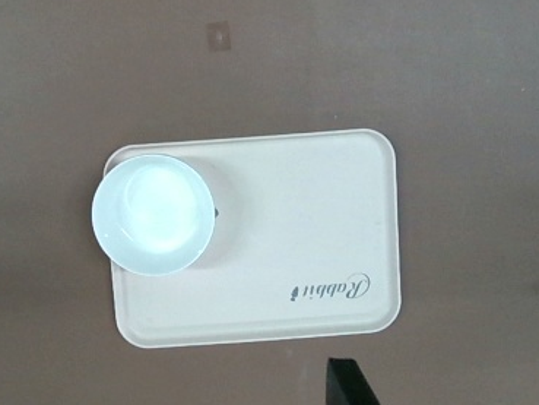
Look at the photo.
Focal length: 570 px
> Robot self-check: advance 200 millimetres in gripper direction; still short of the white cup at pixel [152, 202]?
Yes.
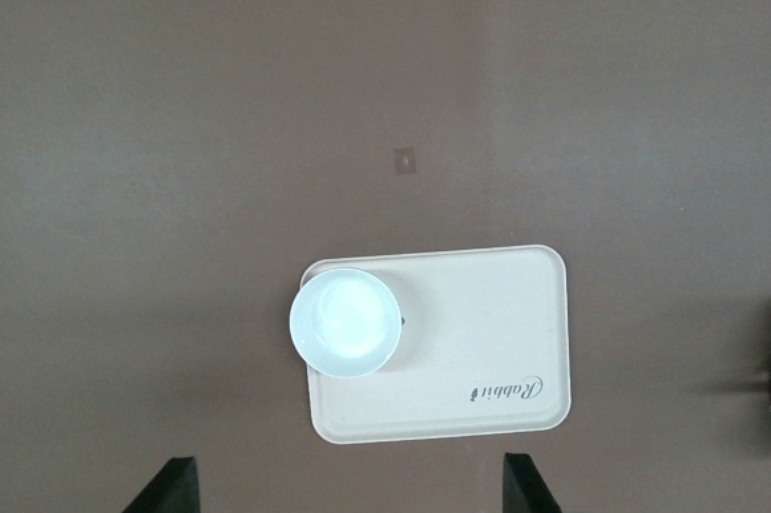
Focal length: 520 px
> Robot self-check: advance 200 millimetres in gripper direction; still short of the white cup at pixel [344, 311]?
Yes.
